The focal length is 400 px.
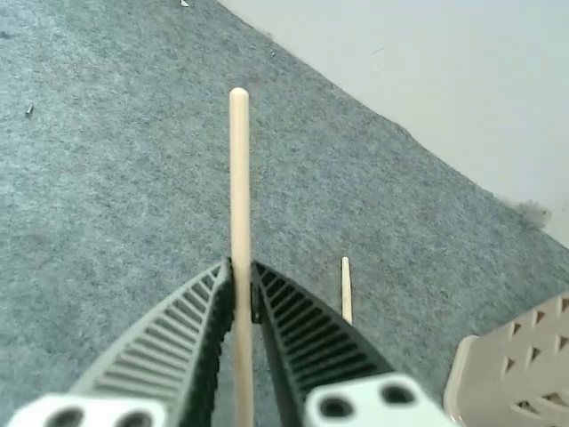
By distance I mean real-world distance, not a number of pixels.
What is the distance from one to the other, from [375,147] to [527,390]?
22.4 cm

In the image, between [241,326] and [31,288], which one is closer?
[241,326]

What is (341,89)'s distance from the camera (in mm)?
402

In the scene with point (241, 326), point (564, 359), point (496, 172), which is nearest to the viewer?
point (241, 326)

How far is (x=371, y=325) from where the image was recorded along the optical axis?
9.60 inches

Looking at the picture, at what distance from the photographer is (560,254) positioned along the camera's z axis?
0.358m

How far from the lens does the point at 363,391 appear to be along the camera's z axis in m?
0.073

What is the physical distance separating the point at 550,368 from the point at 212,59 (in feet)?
1.084

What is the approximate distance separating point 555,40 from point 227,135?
0.878ft

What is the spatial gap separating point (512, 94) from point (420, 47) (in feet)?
0.298

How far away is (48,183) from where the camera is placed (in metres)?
0.227

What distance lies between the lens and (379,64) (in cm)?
39.8

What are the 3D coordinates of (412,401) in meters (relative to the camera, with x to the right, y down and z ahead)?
(0.023, 0.033, 0.073)

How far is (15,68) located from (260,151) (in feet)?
0.573

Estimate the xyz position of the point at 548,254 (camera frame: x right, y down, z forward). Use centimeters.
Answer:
(23.0, 3.4, 35.1)

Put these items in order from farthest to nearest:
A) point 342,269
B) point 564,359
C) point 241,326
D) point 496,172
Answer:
1. point 496,172
2. point 342,269
3. point 564,359
4. point 241,326

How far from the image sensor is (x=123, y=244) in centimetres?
21.9

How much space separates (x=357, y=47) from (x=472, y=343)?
0.290m

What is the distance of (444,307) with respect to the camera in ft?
0.898

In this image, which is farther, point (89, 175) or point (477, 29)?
point (477, 29)

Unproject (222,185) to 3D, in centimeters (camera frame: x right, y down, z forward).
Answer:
(-4.2, -2.0, 27.1)

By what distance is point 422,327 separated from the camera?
256 millimetres

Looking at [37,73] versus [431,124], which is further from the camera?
[431,124]
